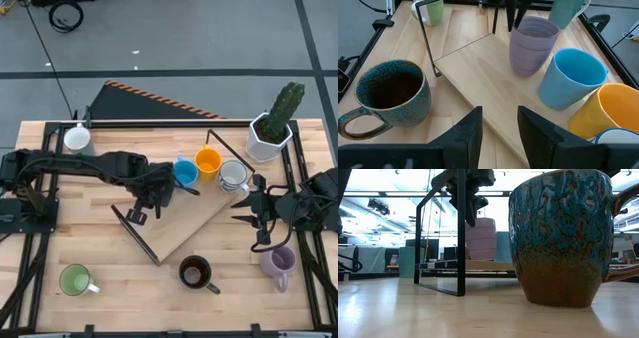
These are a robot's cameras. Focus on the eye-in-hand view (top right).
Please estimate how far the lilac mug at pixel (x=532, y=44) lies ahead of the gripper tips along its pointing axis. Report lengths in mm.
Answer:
181 mm
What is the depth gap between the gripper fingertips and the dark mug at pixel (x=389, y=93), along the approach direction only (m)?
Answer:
0.163 m
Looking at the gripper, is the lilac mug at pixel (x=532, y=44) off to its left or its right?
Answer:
Right
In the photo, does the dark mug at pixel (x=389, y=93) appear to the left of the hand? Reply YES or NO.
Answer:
YES
